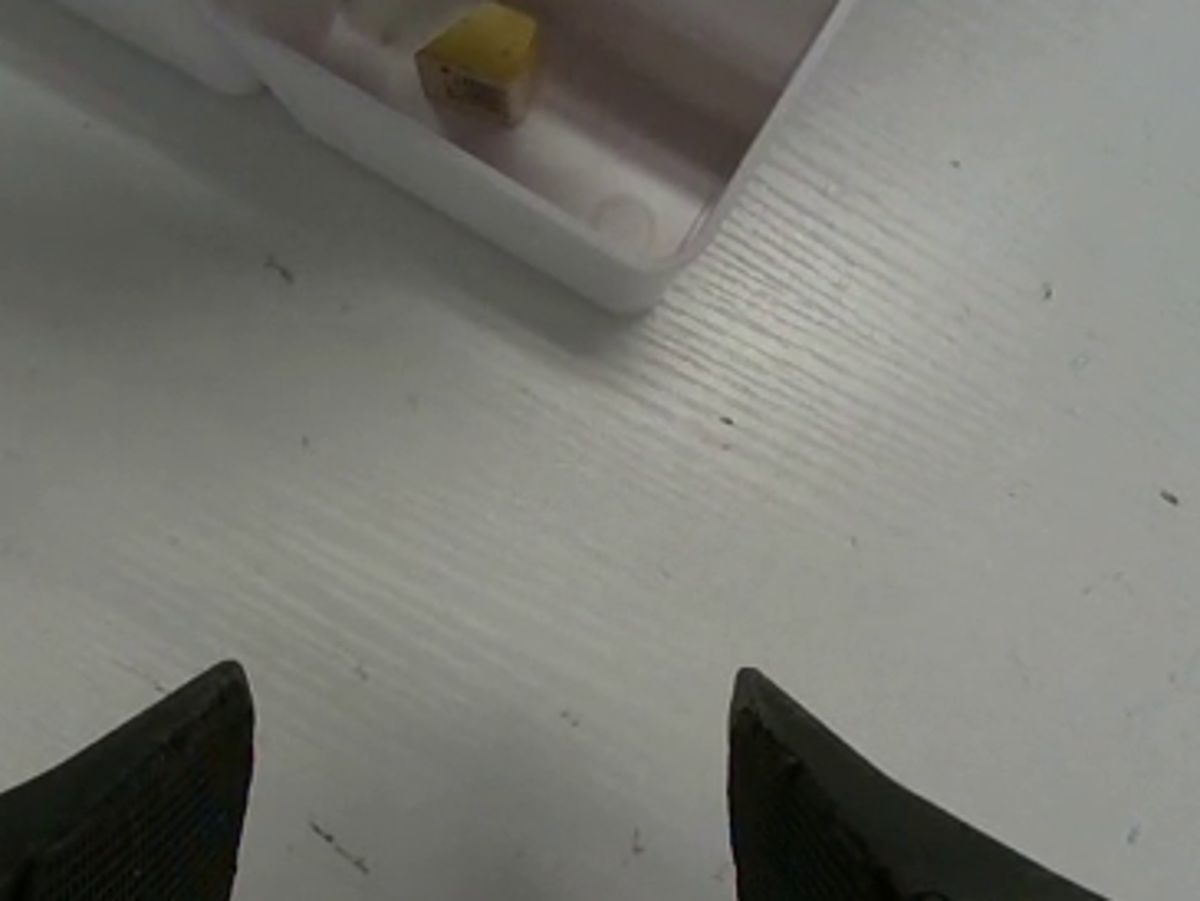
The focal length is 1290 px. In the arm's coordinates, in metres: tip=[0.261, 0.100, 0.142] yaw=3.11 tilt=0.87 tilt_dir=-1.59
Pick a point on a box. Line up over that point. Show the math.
Box: at (688, 8)
Where the gripper would land: (518, 618)
Offset right in the picture: about 0.030 m
Offset up in the picture: about 0.108 m
Picture right, in the arm's axes = (cos(yaw), sin(yaw)) = (cos(3.11), sin(3.11)) = (-1.000, 0.032)
Picture up, in the arm's axes = (-sin(yaw), cos(yaw)) = (-0.032, -1.000)
Move = offset right * picture right + offset up * picture up = 0.030 * (-1.000, 0.032) + 0.108 * (-0.032, -1.000) = (-0.033, -0.107) m
Target = tip + move = (0.261, 0.100) + (-0.033, -0.107) = (0.228, -0.007) m
Distance to move = sqrt((-0.033)^2 + (-0.107)^2) = 0.112 m
Lined up already (within 0.02 m)? 0.112 >= 0.02, so no
